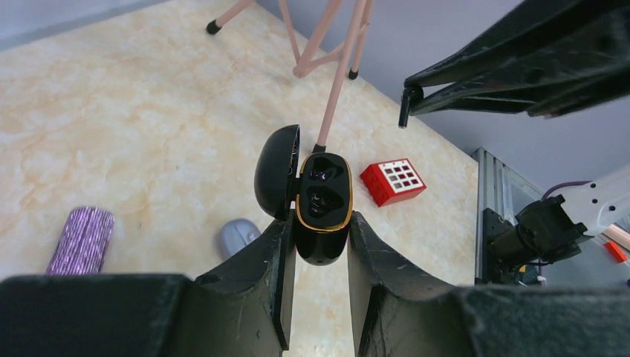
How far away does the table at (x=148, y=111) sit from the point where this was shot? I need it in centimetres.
Depth: 42.2 centimetres.
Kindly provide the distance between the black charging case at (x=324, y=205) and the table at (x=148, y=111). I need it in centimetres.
Close to 38.7 centimetres.
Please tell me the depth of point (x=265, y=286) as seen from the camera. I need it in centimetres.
Point (x=265, y=286) sits about 6.9 centimetres away.
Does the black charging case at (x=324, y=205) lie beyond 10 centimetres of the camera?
Yes
